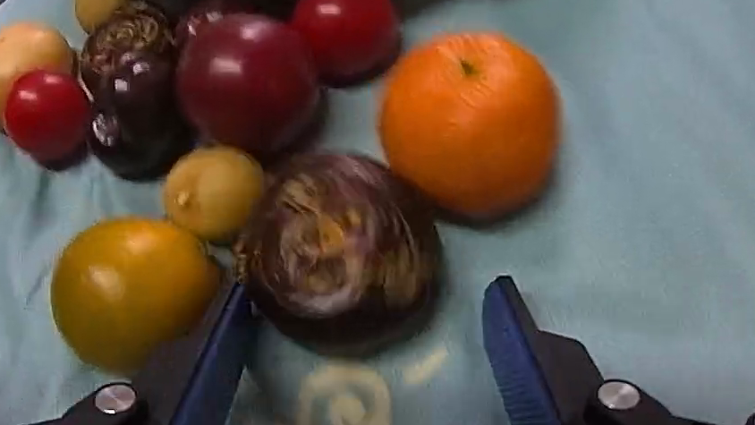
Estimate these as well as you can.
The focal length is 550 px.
- Counting sideways only, which of the yellow fruit at x=133, y=290 or the brown chestnut-like fruit at x=342, y=253 sits farther from the left side of the frame?
- the brown chestnut-like fruit
- Reading the objects left to right like words in a sentence, does the brown chestnut-like fruit at x=342, y=253 come after or before the yellow fruit at x=133, y=290?
- after
